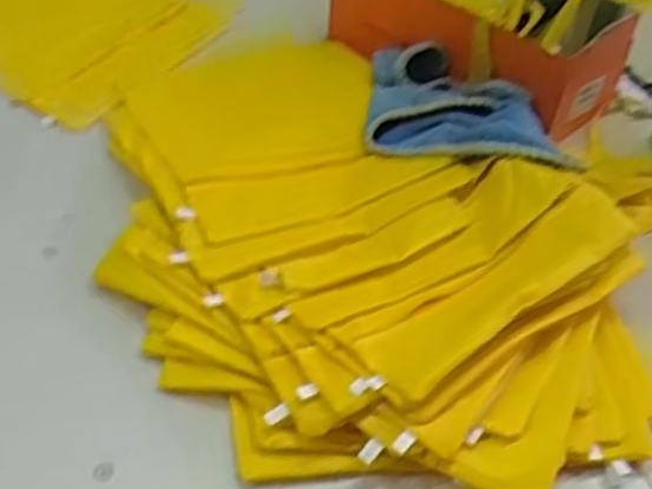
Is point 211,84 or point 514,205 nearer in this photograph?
point 514,205

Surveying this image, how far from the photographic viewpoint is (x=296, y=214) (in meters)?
0.740

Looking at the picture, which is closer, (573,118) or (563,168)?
(563,168)

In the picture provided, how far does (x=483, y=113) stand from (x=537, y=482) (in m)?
0.381

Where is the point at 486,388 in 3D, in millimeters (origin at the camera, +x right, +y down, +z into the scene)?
(113, 101, 594)

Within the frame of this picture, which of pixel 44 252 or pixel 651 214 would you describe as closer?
pixel 44 252

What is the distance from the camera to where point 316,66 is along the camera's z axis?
919 mm

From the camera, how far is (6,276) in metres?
0.692

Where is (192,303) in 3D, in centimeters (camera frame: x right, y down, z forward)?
(-10.3, 4.6, 65.1)

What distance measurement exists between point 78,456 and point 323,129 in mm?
390

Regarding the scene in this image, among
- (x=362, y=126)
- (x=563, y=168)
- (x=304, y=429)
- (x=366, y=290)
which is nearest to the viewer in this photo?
(x=304, y=429)

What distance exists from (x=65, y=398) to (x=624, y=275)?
0.440 meters

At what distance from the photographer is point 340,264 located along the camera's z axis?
2.250ft

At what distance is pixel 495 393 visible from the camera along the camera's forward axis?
0.599 metres

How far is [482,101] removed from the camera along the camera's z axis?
0.815 m

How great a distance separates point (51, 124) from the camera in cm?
84.5

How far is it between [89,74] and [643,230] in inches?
23.11

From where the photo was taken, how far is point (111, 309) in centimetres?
67.0

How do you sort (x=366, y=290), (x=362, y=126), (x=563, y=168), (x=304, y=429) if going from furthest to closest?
(x=362, y=126), (x=563, y=168), (x=366, y=290), (x=304, y=429)

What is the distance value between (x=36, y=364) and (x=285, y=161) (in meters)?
0.292

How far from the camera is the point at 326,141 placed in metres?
0.809

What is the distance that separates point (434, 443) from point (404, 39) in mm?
517

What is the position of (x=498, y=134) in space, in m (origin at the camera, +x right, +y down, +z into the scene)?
(0.152, -0.097, 0.749)
